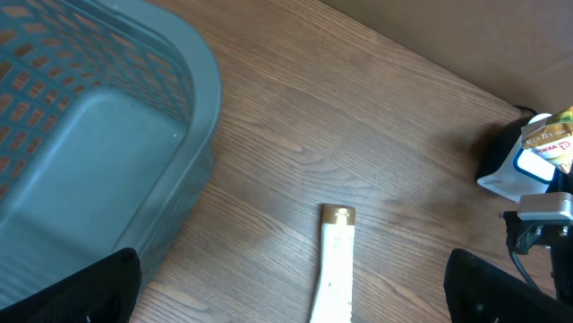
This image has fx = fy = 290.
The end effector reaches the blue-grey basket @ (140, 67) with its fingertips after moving 146 mm to the left, 31 mm up and 226 mm forward.
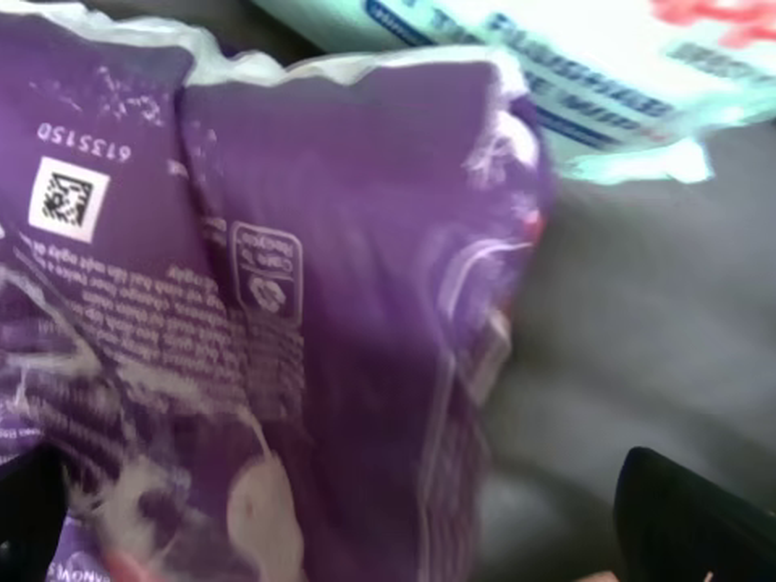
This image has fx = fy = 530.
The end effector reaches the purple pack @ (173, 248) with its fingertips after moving 24 mm to the left, 42 mm up and 7 mm forward.
